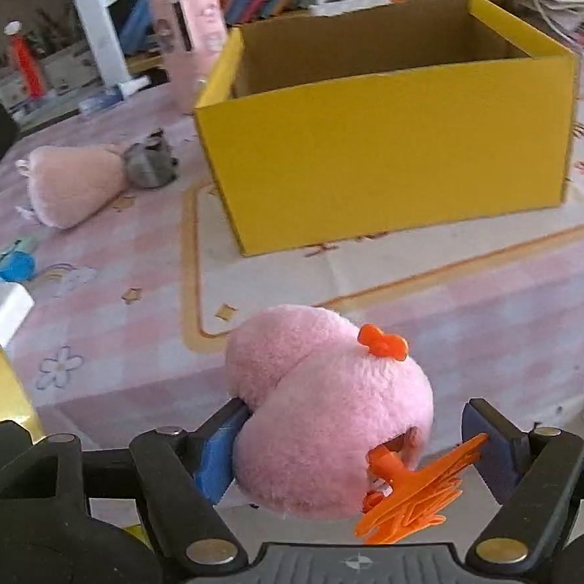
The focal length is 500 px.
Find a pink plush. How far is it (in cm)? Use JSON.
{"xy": [331, 401], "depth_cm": 11.4}
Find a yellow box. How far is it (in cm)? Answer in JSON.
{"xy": [400, 115], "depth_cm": 28.5}
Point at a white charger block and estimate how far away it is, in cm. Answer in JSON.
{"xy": [8, 303], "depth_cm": 32.1}
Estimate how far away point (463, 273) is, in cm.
31.2
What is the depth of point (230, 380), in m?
0.140
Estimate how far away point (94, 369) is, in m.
0.294
